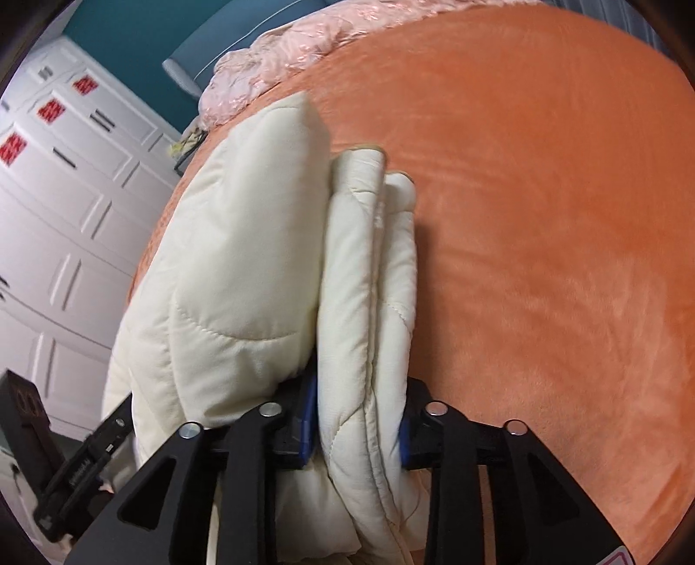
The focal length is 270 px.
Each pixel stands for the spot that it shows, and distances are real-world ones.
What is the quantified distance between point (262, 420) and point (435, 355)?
107 millimetres

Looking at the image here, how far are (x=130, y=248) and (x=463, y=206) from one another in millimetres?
1548

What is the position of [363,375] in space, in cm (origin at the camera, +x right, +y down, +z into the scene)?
(0.5, 2.7, 8.5)

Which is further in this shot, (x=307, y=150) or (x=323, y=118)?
(x=323, y=118)

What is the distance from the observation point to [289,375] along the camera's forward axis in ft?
0.302

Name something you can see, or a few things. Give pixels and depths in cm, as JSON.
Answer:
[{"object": "quilt", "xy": [243, 260], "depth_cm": 8.2}]

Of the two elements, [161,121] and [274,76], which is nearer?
[274,76]

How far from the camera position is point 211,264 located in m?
0.079

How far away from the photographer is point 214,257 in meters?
0.079

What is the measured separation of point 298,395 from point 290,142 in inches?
3.65

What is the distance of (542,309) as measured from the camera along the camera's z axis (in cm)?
12.4

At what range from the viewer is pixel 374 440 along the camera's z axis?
0.259 ft

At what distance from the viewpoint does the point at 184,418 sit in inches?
3.07

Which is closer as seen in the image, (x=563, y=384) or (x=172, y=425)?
(x=172, y=425)

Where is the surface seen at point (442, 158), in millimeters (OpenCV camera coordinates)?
(84, -119, 210)

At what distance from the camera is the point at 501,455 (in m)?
0.061

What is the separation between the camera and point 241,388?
8.0cm
